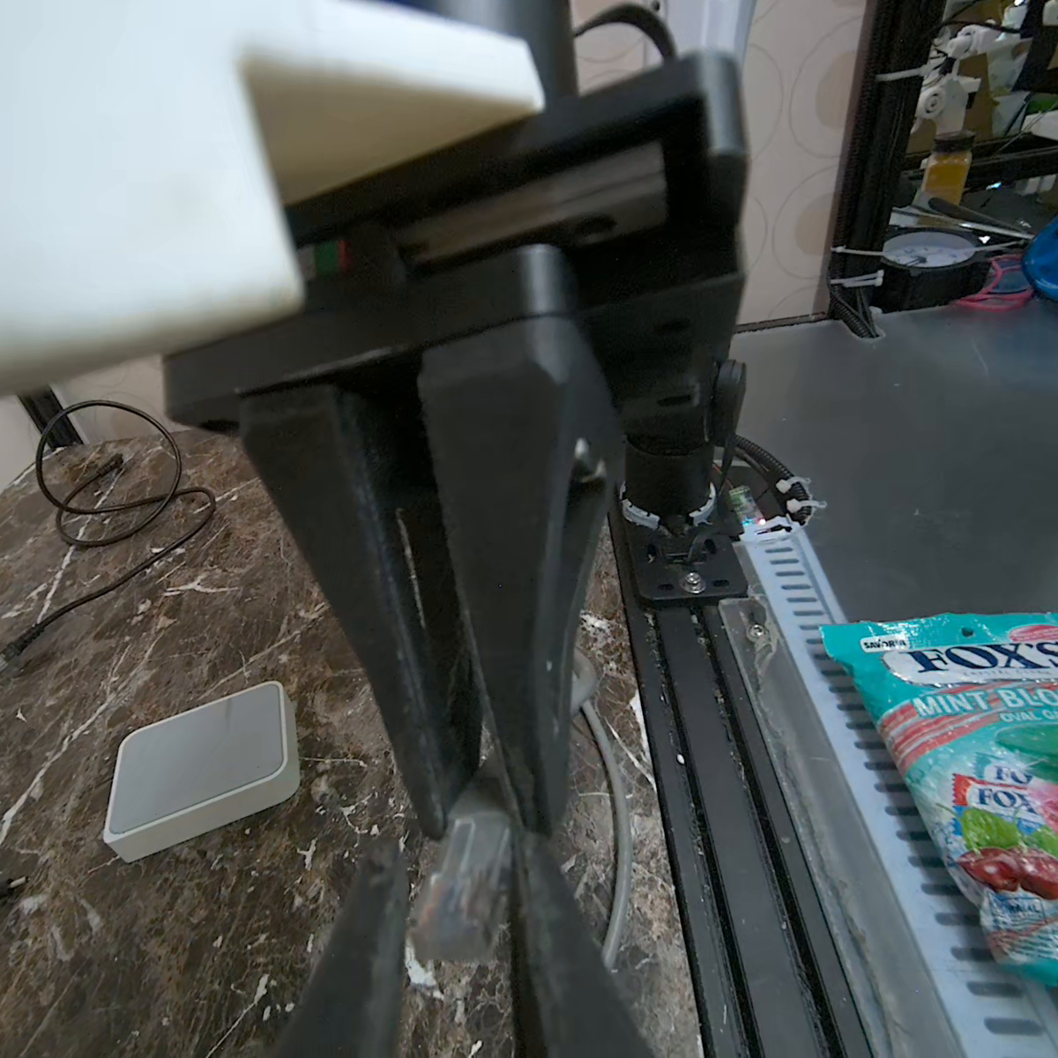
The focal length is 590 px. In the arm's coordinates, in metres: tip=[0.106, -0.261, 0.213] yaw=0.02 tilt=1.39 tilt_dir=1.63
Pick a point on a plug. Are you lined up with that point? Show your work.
Plug: pixel (462, 871)
Spot straight below the gripper: (451, 871)
Offset right in the image ≈ 0.002 m
Offset up in the image ≈ -0.001 m
Image right, in the arm's axes = (cos(yaw), sin(yaw)) = (cos(0.02), sin(0.02)) = (1.000, 0.020)
Image up, in the arm's axes = (-sin(yaw), cos(yaw)) = (-0.020, 1.000)
Move = offset right * image right + offset up * image up = 0.002 * (1.000, 0.020) + (-0.001) * (-0.020, 1.000) = (0.002, -0.001) m
Goal = tip + move = (0.106, -0.261) + (0.002, -0.001) = (0.108, -0.262) m
Distance to move = sqrt(0.002^2 + (-0.001)^2) = 0.002 m
Lined up (within 0.02 m)? 0.002 < 0.02, so yes
